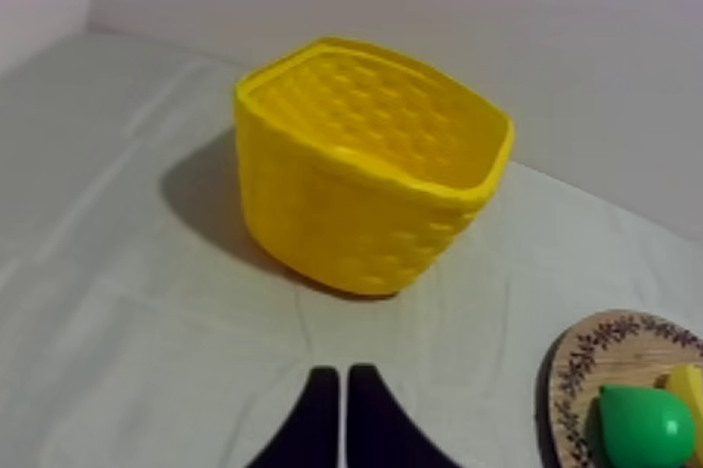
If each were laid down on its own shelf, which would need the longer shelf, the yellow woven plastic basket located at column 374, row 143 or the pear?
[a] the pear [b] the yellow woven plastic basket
[b]
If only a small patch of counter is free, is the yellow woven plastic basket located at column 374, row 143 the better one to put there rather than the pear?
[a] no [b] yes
[a]
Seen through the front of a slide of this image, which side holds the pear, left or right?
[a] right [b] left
[a]
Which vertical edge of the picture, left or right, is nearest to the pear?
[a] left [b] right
[b]
